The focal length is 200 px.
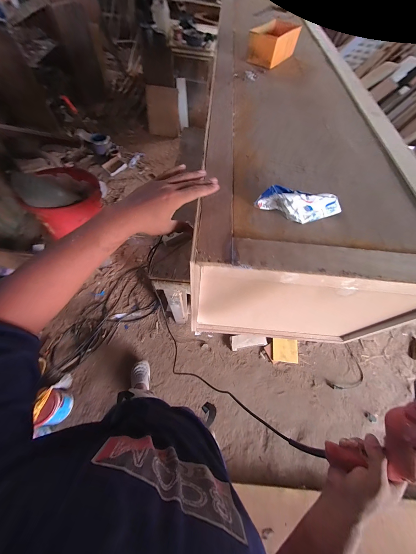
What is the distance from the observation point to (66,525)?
6.78 inches

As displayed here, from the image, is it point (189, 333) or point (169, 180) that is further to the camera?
point (189, 333)

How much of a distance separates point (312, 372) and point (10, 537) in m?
1.793

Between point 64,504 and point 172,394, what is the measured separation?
139.6 centimetres

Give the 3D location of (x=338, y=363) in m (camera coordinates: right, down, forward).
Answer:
(1.034, 0.680, 1.620)

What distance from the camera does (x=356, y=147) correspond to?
575 millimetres

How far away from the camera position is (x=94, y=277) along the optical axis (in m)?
1.789

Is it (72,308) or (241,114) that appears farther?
(72,308)

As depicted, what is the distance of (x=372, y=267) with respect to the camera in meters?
0.369

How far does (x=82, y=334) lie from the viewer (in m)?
1.589

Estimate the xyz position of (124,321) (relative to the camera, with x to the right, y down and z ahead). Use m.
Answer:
(-0.674, 0.357, 1.645)

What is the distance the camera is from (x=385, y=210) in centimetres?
45.0

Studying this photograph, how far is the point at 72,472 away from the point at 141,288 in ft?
5.329

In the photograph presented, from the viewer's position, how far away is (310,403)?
57.68 inches

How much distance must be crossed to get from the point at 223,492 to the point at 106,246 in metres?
0.415

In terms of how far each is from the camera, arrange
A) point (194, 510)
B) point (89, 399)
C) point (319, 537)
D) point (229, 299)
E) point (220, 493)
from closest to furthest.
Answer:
point (194, 510) → point (220, 493) → point (319, 537) → point (229, 299) → point (89, 399)

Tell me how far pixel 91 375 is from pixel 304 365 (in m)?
1.578

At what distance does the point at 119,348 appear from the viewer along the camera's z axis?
1.552m

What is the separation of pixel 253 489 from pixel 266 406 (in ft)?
1.434

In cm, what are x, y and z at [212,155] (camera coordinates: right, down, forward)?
(1.2, -29.8, 50.3)

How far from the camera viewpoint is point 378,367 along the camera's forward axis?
5.372 ft

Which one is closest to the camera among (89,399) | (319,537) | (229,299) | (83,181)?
(319,537)

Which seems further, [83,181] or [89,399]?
[83,181]
